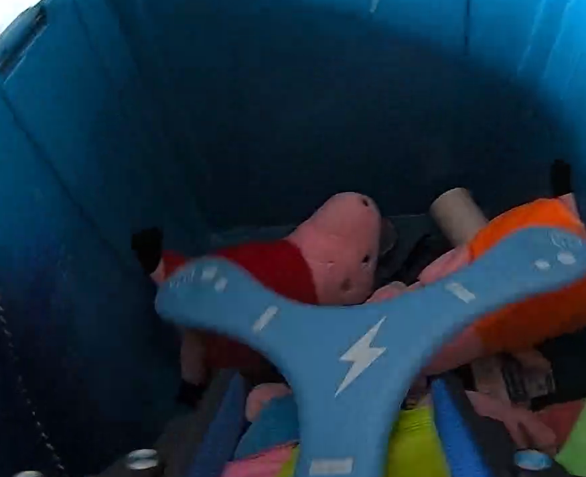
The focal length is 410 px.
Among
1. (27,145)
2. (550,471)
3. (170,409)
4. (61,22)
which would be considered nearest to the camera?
(550,471)

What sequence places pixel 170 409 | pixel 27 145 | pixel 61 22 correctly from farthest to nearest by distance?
pixel 170 409 → pixel 61 22 → pixel 27 145

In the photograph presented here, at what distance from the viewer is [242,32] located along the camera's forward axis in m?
0.271

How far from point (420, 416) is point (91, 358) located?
6.37 inches

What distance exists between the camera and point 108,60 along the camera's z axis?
0.816 feet

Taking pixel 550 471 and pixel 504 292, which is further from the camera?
pixel 504 292

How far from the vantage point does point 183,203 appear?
371 millimetres

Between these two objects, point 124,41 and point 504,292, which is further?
point 124,41

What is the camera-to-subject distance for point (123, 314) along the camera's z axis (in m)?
0.234

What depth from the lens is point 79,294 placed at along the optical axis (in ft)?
0.637

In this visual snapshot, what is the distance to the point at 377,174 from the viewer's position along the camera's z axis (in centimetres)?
38.8

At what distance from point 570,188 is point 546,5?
0.152 m

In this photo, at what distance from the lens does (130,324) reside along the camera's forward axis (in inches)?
9.50

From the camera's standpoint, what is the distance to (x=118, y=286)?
0.237m

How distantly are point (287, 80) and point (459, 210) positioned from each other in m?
0.210

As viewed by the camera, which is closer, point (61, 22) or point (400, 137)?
point (61, 22)

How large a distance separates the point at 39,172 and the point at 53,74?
2.41 inches

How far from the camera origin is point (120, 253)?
248mm

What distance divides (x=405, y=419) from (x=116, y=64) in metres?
0.285

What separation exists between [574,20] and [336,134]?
22.8 centimetres

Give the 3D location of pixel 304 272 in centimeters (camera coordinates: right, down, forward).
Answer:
(0.8, 2.5, 30.5)

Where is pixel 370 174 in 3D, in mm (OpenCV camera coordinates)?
(73, -62, 388)

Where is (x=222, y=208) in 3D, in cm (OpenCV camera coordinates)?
(-7.2, -3.0, 41.5)
